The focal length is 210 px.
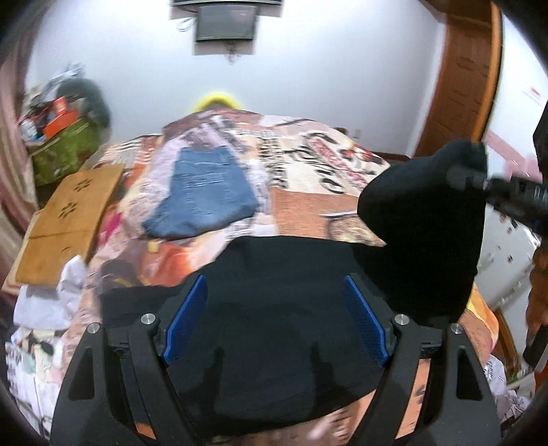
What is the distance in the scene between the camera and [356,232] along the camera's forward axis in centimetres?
39.3

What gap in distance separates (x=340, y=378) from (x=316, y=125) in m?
0.79

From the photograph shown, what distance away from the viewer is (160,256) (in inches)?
13.19

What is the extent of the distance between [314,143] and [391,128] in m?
1.78

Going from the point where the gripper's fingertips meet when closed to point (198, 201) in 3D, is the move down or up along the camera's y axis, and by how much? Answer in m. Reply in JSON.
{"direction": "up", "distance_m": 0.080}

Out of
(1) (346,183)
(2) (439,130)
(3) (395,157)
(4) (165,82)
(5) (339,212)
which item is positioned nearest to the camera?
(5) (339,212)

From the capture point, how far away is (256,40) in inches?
41.85

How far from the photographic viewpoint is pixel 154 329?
0.203 feet

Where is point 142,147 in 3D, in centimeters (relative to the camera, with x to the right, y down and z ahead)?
(-62.4, -34.7, 80.6)

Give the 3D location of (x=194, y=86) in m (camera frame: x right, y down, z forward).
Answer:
(-0.579, -0.958, 1.192)

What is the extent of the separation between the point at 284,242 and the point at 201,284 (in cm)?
20.9

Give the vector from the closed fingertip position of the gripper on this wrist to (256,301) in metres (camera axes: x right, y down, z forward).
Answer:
(-0.022, 0.058, 0.102)

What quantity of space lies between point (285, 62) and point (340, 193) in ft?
4.39

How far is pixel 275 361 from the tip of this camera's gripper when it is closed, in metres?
0.11

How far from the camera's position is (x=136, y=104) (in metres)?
1.12

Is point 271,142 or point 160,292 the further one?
point 271,142

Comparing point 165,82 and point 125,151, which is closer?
point 125,151

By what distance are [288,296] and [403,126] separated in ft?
7.97

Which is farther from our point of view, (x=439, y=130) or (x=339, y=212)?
(x=439, y=130)

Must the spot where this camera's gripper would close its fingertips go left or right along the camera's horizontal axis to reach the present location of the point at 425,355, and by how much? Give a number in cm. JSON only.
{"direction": "right", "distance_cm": 6.1}

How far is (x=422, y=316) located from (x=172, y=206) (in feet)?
1.63

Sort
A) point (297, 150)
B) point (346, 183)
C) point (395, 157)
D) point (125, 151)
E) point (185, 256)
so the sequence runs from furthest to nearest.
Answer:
point (395, 157) → point (125, 151) → point (297, 150) → point (346, 183) → point (185, 256)

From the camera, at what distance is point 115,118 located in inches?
43.91

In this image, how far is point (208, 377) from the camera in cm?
15.7

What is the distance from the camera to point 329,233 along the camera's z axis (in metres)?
0.38

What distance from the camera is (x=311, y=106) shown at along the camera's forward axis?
1.54 meters

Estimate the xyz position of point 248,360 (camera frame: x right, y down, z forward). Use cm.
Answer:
(-2.7, 13.7, 17.5)
